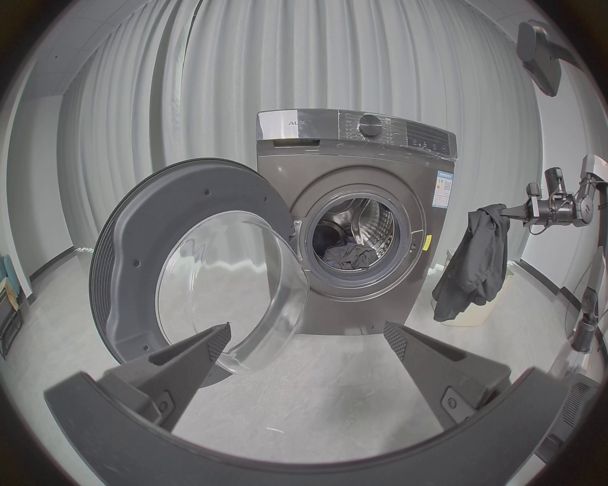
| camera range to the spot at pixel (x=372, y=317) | 61.3cm. |
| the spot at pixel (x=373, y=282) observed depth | 54.7cm. |
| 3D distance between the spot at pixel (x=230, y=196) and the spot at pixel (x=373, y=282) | 52.2cm. |
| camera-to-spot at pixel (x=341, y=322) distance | 63.3cm. |
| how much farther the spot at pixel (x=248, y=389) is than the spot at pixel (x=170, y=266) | 27.5cm. |
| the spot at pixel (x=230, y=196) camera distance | 24.1cm. |
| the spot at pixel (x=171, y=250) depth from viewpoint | 17.5cm. |
